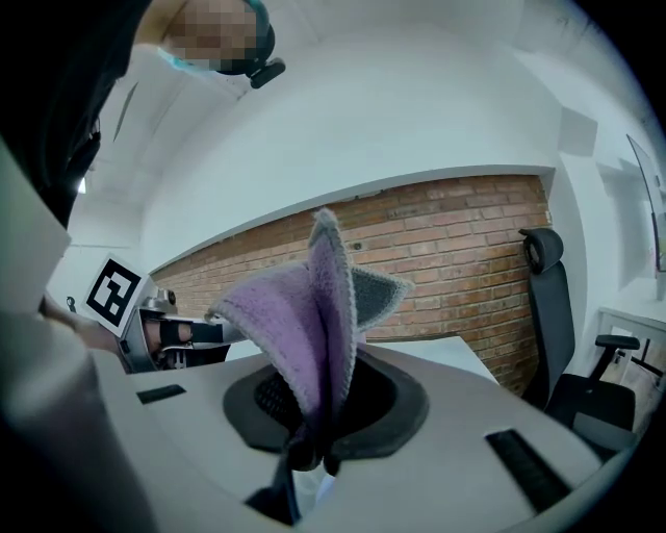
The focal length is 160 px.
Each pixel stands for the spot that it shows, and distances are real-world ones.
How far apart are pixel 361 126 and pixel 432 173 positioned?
363 mm

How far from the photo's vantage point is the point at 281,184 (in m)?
0.687

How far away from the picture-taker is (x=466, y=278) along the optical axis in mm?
549

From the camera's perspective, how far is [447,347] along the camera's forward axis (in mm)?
463

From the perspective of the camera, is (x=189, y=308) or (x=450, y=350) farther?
(x=189, y=308)

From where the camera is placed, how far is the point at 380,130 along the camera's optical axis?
0.528 m

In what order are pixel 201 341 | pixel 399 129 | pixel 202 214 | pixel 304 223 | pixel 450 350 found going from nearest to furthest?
pixel 201 341, pixel 450 350, pixel 399 129, pixel 304 223, pixel 202 214

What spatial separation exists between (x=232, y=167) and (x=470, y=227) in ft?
4.414

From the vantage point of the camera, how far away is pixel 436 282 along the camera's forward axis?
59.6 cm

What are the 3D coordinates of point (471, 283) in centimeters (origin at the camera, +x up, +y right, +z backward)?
(-8.5, 59.6, -53.9)

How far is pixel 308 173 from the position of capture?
0.639 meters

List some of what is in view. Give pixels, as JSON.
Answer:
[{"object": "cloth", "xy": [305, 325]}]

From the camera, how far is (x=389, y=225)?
0.666 meters

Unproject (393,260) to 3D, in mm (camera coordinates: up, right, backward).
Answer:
(13, 270, -661)

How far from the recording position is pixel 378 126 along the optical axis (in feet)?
1.737

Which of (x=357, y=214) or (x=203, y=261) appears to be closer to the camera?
(x=357, y=214)

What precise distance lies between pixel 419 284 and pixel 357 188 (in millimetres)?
480

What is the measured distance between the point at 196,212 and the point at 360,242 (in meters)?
1.245
